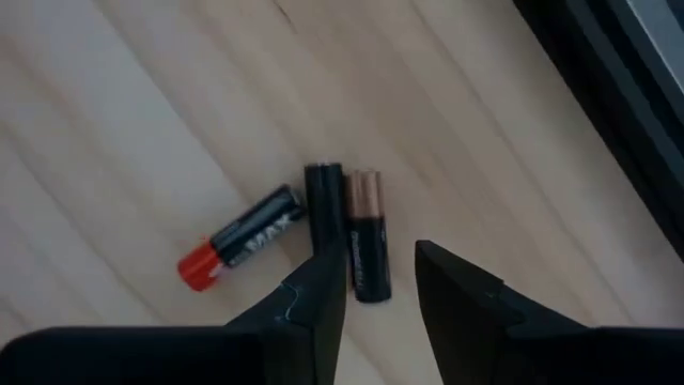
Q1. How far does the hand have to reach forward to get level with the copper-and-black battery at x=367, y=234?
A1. Roughly 1.8 cm ahead of the tips.

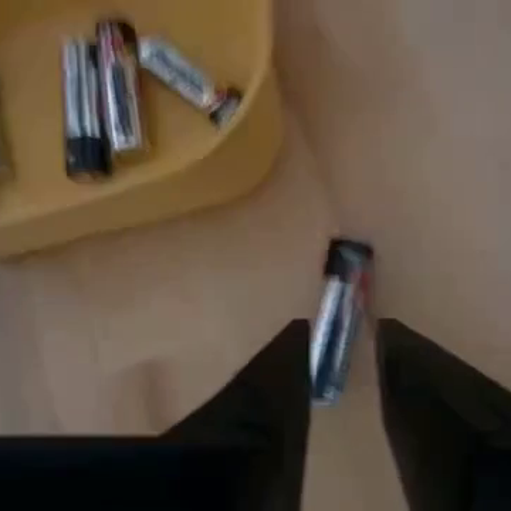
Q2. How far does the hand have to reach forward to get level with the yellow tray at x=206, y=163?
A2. Roughly 2.3 cm ahead of the tips.

